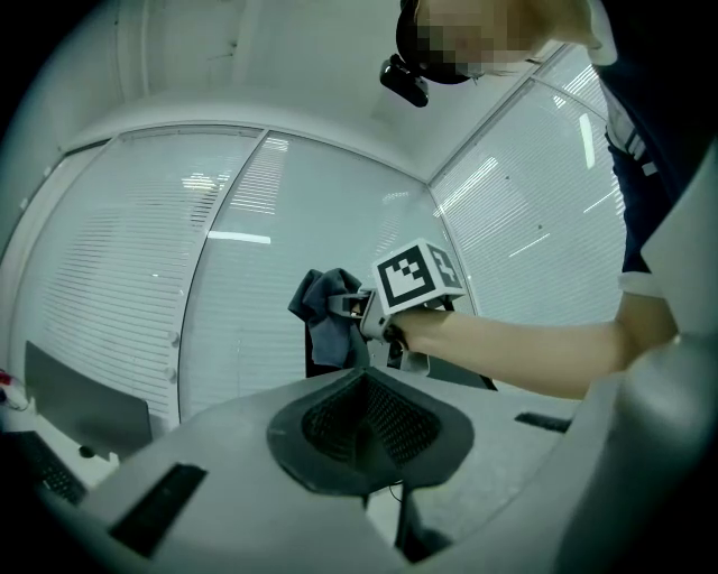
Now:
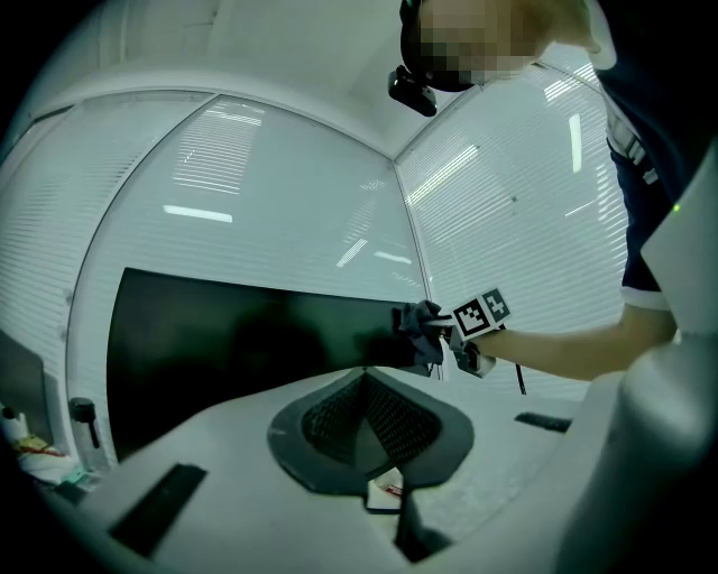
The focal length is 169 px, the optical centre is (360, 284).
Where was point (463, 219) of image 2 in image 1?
[500, 243]
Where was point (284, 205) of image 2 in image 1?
[367, 245]
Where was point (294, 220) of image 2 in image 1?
[377, 257]
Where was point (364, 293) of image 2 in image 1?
hidden
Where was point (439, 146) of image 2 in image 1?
[471, 174]
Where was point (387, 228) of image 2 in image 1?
hidden
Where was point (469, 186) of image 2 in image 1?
[503, 214]
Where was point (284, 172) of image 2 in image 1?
[357, 213]
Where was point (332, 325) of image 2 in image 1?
hidden
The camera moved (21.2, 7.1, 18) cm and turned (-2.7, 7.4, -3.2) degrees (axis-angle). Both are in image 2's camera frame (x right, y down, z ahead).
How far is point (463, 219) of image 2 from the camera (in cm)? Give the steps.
In image 1: (500, 243)
Lens distortion: too large to triangulate
Depth by eye ≈ 68.1 cm
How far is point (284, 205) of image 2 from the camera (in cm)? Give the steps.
In image 1: (367, 245)
Lens distortion: too large to triangulate
Depth by eye ≈ 53.3 cm
